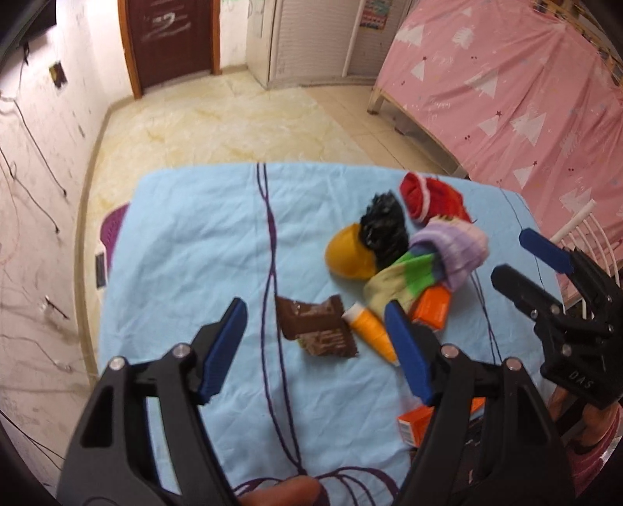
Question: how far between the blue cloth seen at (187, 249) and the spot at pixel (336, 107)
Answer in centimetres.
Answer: 189.0 centimeters

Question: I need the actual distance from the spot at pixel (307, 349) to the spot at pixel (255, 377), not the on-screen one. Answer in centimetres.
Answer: 4.1 centimeters

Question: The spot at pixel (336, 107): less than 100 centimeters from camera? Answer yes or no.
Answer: no

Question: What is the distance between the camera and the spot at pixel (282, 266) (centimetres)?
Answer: 18.2 centimeters

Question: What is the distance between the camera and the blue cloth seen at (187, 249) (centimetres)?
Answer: 17.2 centimeters

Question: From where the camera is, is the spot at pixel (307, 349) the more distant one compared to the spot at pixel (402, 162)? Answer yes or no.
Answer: no

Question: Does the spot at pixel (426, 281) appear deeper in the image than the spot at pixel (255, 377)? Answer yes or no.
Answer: yes

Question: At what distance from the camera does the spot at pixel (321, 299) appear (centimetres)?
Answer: 17.5 centimeters

